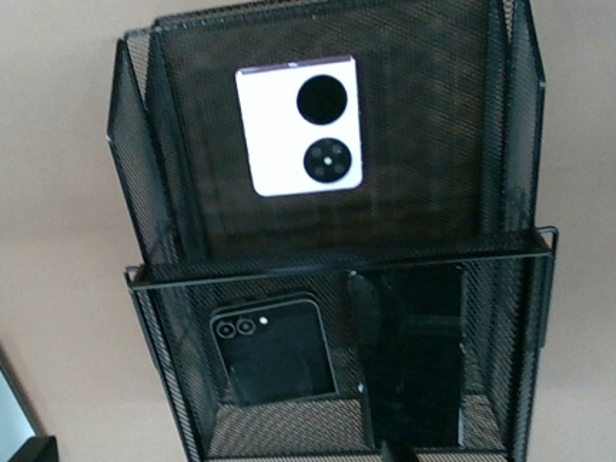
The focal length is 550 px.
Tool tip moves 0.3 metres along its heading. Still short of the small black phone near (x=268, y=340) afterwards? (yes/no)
No
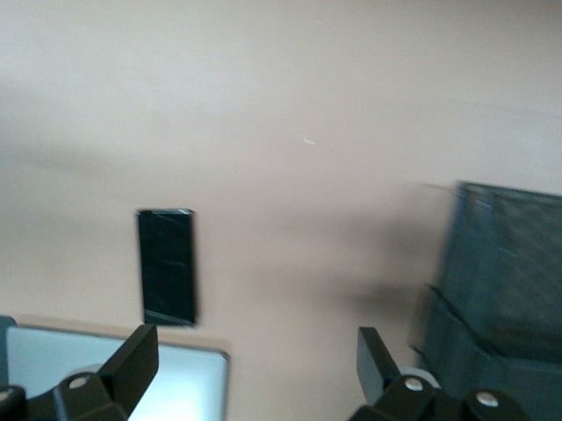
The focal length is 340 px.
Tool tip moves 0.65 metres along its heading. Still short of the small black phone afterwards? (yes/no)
No
